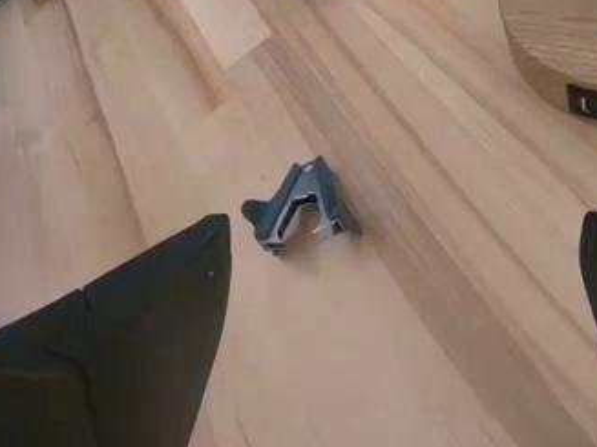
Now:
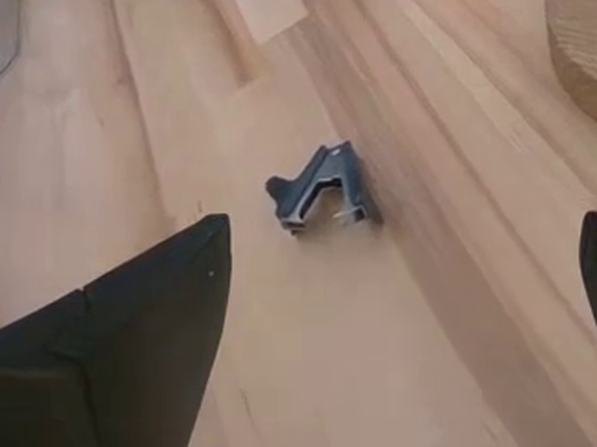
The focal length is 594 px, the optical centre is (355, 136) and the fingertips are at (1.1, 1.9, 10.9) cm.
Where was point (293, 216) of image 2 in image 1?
[271, 237]
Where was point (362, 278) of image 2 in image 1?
[347, 290]
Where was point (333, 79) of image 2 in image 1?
[300, 95]
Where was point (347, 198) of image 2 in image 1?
[324, 213]
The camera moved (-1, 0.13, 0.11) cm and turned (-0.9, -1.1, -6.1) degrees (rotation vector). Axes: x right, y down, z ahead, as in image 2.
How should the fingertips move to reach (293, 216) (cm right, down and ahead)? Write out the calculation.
In image 1: (271, 237)
Lens distortion: small
Without the rotation = (271, 237) rotated by (0.9, 1.1, 6.1) degrees = (273, 218)
Parallax in x = 273 - 293 = -20 px
Pixels from centre = 273 - 355 = -82 px
Depth = (focal length * move right - pixels from centre * move ahead) / parallax = (594 * (-1) - (-82) * 0.11) / (-20) = (-594 - (-9.02)) / (-20) = -584.98 / (-20) = 29.2 cm
Right of the camera = (x - centre x) * depth / focal length = (293 - 355) * 29.2 / 594 = -3.0 cm
Down from the camera = (y - centre y) * depth / focal length = (216 - 136) * 29.2 / 594 = 3.9 cm
Offset = (right, down, depth) - fingertips = (-3.0, 3.9, 29.2) - (1.1, 1.9, 10.9) = (-4.1, 2.0, 18.3) cm
If I closed now, would that point be between the fingertips? no
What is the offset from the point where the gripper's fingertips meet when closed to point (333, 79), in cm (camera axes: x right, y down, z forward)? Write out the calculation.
In image 1: (300, 95)
Lens distortion: small
Without the rotation = (300, 95) rotated by (0.9, 1.1, 6.1) degrees = (317, 81)
Parallax in x = 317 - 333 = -16 px
Pixels from centre = 317 - 355 = -38 px
Depth = (focal length * move right - pixels from centre * move ahead) / parallax = (594 * (-1) - (-38) * 0.11) / (-16) = (-594 - (-4.18)) / (-16) = -589.82 / (-16) = 36.9 cm
Right of the camera = (x - centre x) * depth / focal length = (333 - 355) * 36.9 / 594 = -1.4 cm
Down from the camera = (y - centre y) * depth / focal length = (79 - 136) * 36.9 / 594 = -3.5 cm
Offset = (right, down, depth) - fingertips = (-1.4, -3.5, 36.9) - (1.1, 1.9, 10.9) = (-2.5, -5.4, 26.0) cm
If I closed now, would that point be between the fingertips? no
